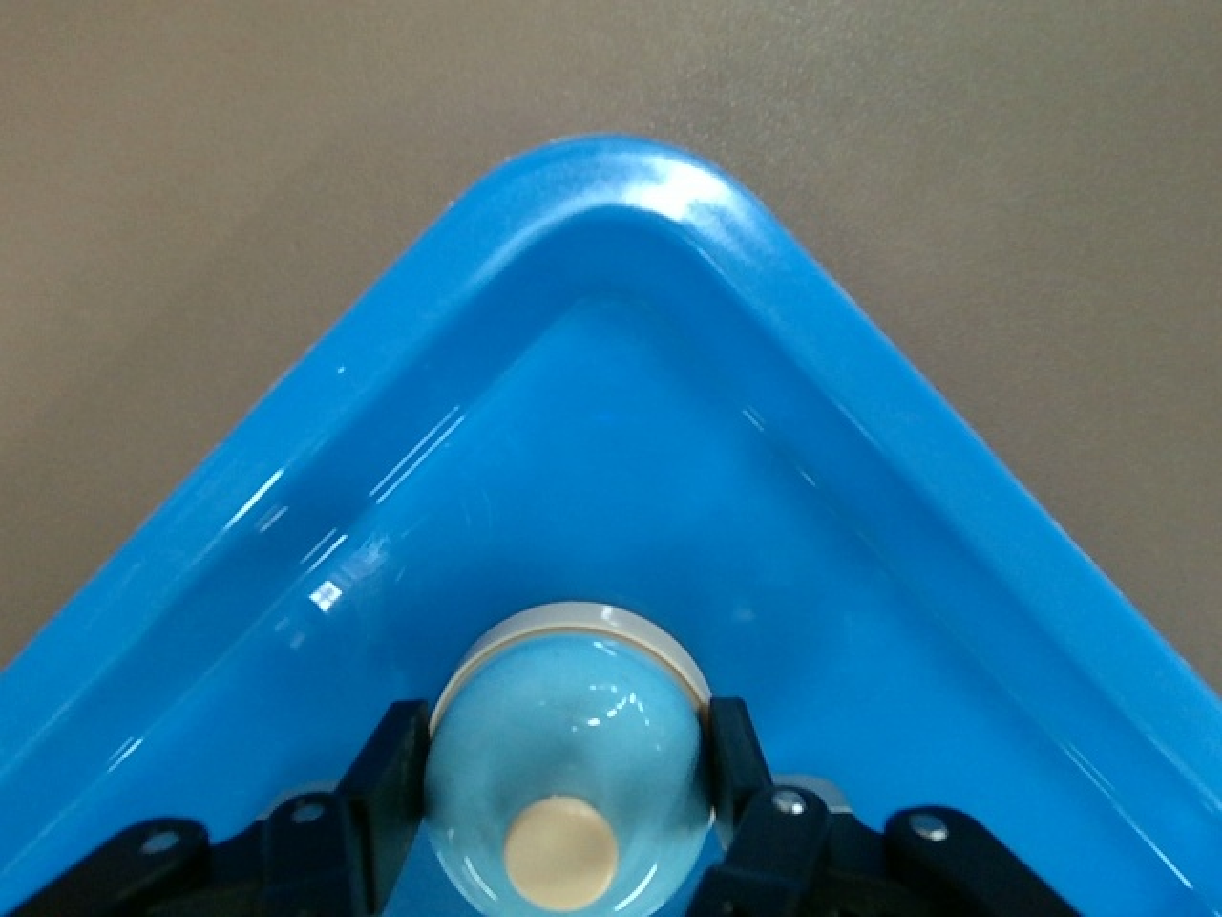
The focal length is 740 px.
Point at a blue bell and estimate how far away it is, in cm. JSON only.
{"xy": [566, 768], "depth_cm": 13.2}
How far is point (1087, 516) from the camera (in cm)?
16.4
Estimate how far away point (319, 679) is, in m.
0.164
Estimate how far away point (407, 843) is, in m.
0.138
